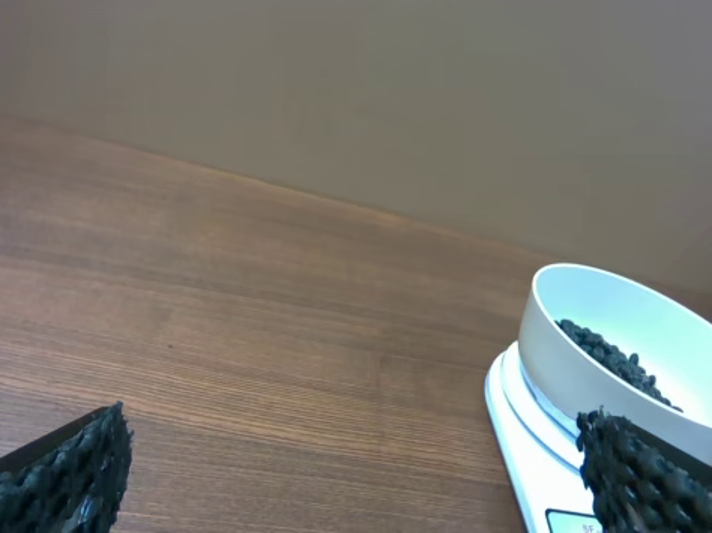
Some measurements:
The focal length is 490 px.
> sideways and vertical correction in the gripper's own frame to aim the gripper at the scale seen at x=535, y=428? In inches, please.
The alignment correction needed for the scale seen at x=535, y=428 in the gripper's frame is 4.3 inches to the right and 6.5 inches down.
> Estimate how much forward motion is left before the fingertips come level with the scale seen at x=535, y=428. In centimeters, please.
16.8 centimeters ahead.
